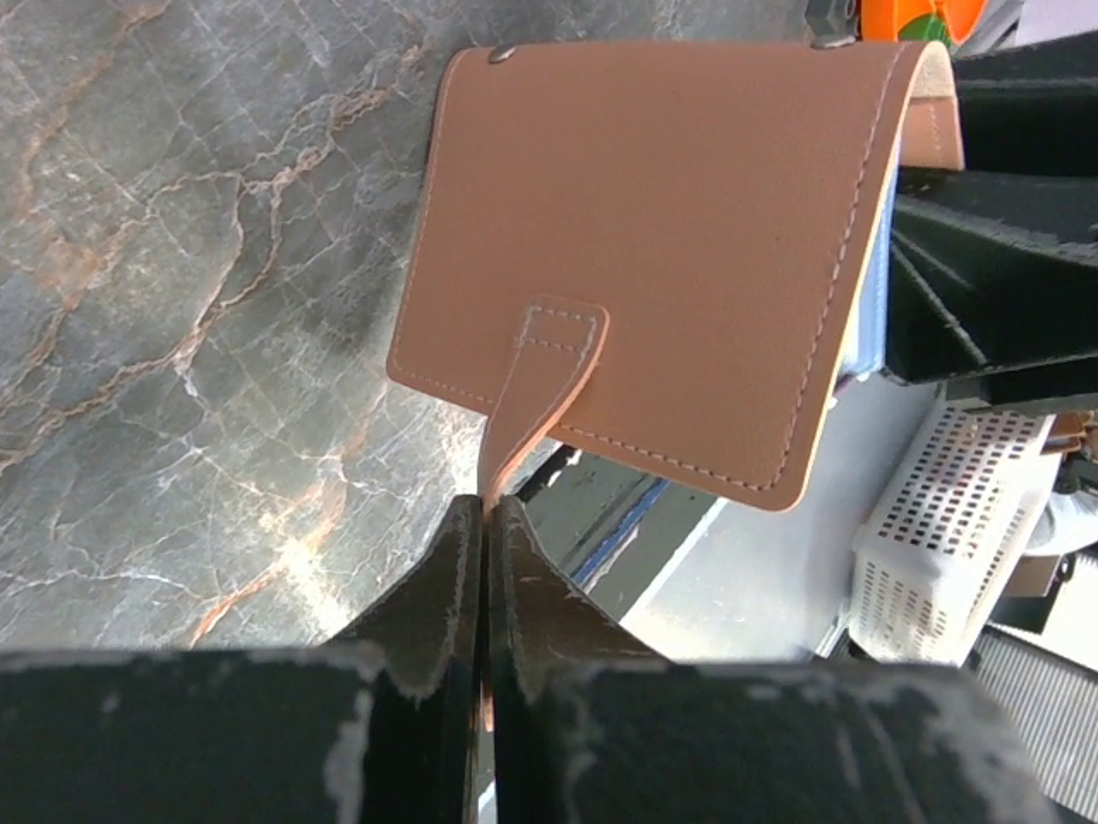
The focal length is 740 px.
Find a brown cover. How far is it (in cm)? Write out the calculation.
Location: (657, 184)
Edges: (636, 465), (717, 44)
Apparent span = √((717 − 636)² + (465 − 44)²) = 429 px
Real span ≈ 7.9 cm
Depth = focal length × real span ÷ apparent span = 740 × 7.9 ÷ 429 = 13.6 cm
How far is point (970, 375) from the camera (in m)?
0.184
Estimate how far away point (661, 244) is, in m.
0.136
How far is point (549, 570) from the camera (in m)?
0.101
